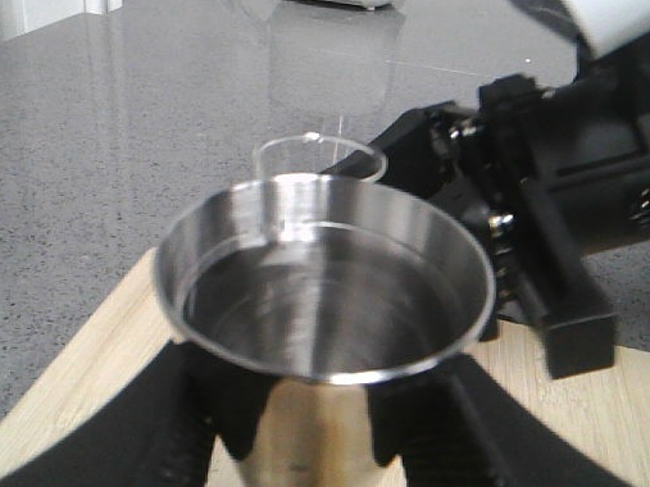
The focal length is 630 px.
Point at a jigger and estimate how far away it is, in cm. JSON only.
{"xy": [317, 294], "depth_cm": 11.3}
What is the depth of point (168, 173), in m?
0.45
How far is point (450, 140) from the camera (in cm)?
26.0
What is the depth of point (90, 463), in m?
0.06
